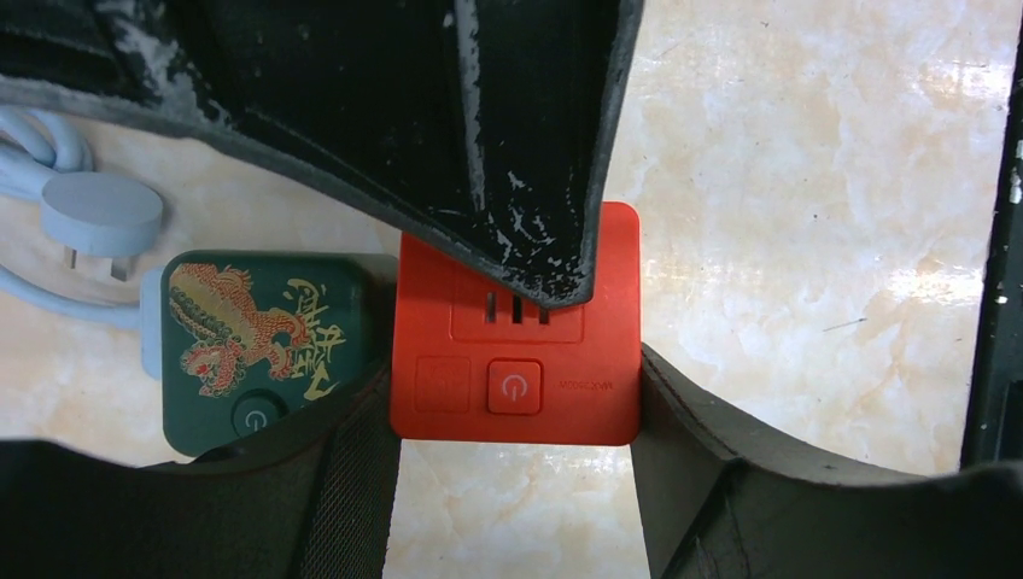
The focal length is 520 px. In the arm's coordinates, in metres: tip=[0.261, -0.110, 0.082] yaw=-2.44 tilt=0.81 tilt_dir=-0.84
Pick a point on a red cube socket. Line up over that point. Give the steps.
Red cube socket: at (513, 373)
Where the gripper would land: (519, 357)
Gap right in the image ≈ -0.002 m
Gap up in the image ≈ 0.001 m
Image right, in the arm's axes = (cos(yaw), sin(yaw)) = (cos(-2.44), sin(-2.44)) = (-0.764, -0.645)
Image up, in the arm's axes = (-sin(yaw), cos(yaw)) = (0.645, -0.764)
Move = gap right × image right + gap up × image up = -0.002 × (-0.764, -0.645) + 0.001 × (0.645, -0.764) = (0.002, 0.001) m
New position = tip + move = (0.261, -0.110) + (0.002, 0.001) = (0.263, -0.109) m
Length of the move = √(0.002² + 0.001²) = 0.002 m
Lined up before moving (within 0.02 m)? 0.002 < 0.02, so yes
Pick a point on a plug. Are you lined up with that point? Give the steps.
Plug: at (100, 210)
Where the gripper would land: (519, 357)
Gap right in the image ≈ -0.160 m
Gap up in the image ≈ 0.046 m
Image right, in the arm's axes = (cos(yaw), sin(yaw)) = (cos(-2.44), sin(-2.44)) = (-0.764, -0.645)
Image up, in the arm's axes = (-sin(yaw), cos(yaw)) = (0.645, -0.764)
Move = gap right × image right + gap up × image up = -0.160 × (-0.764, -0.645) + 0.046 × (0.645, -0.764) = (0.152, 0.068) m
New position = tip + move = (0.261, -0.110) + (0.152, 0.068) = (0.413, -0.042) m
Length of the move = √(0.152² + 0.068²) = 0.167 m
Lined up (within 0.02 m)? 0.167 ≥ 0.02, so no
